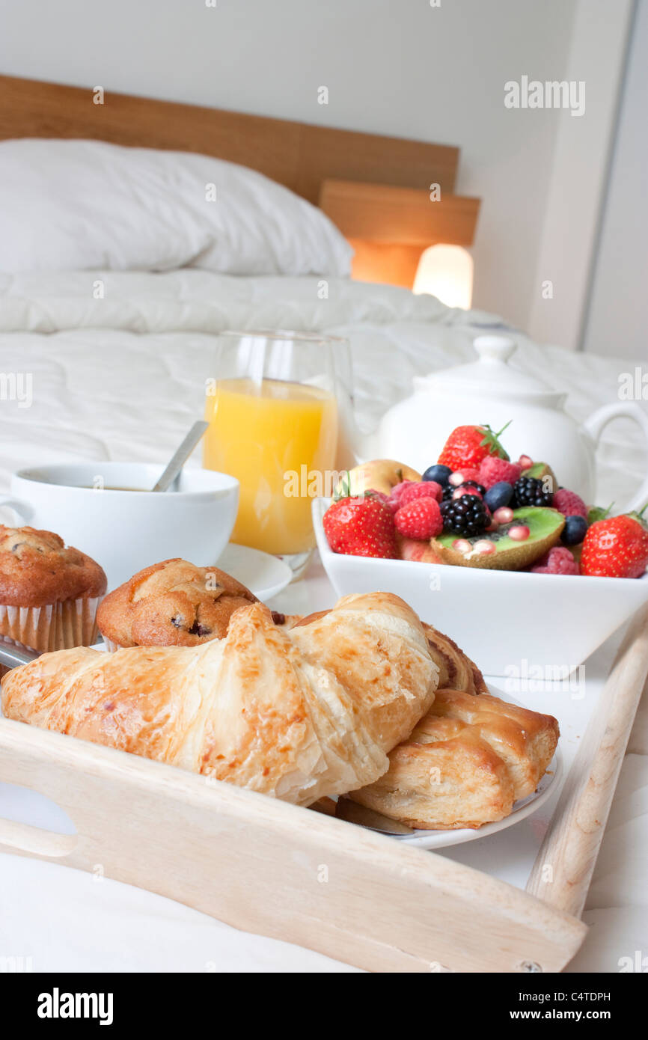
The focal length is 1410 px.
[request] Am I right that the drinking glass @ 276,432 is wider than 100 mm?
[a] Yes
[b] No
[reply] [b]
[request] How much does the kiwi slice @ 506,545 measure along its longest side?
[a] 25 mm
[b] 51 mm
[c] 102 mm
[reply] [b]
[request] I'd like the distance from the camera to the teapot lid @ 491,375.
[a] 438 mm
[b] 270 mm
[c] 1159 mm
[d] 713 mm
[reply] [d]
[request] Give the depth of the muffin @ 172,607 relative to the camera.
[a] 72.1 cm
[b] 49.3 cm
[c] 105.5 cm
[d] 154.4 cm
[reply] [b]
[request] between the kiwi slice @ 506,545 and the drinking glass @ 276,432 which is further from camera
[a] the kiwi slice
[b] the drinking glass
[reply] [b]
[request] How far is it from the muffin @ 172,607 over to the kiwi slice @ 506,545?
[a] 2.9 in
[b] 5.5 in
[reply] [b]
